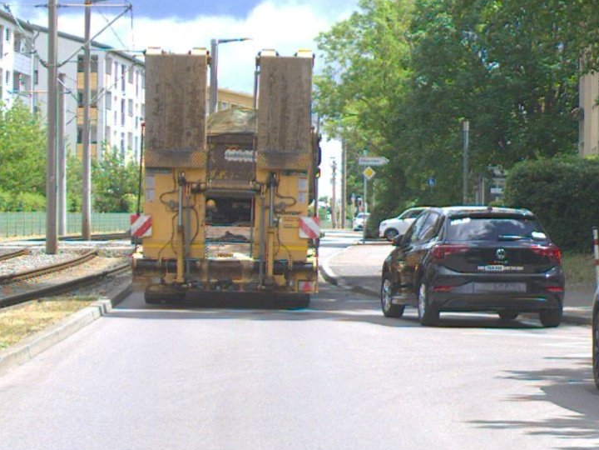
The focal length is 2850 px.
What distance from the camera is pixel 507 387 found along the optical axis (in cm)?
2393

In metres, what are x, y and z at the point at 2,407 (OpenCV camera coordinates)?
(-2.16, 1.32, 20.78)

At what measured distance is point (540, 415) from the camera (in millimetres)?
20691

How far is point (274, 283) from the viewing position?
38.3 metres

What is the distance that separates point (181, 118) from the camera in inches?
1500

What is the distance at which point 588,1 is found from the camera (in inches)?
1862

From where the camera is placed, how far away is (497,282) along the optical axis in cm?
3374

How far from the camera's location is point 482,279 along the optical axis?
3354 cm

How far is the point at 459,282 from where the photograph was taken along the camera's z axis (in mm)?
33901

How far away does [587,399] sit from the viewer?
73.5ft
